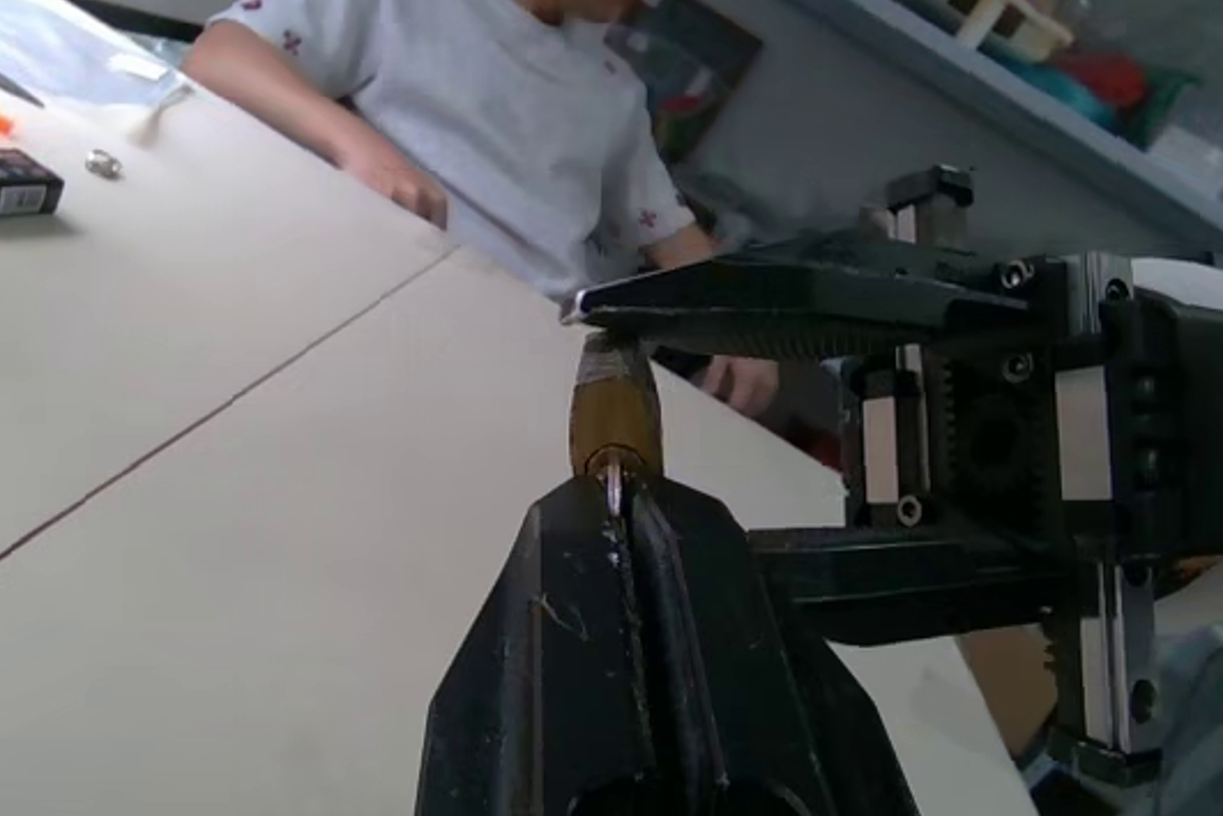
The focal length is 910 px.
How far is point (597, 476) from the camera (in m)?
0.101
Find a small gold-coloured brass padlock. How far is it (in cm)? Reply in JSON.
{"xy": [613, 404], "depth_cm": 10.8}
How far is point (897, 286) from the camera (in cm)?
12.6
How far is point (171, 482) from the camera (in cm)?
28.9
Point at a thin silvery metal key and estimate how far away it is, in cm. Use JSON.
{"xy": [613, 485], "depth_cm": 9.8}
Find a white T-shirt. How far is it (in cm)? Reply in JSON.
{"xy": [459, 86], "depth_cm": 91.8}
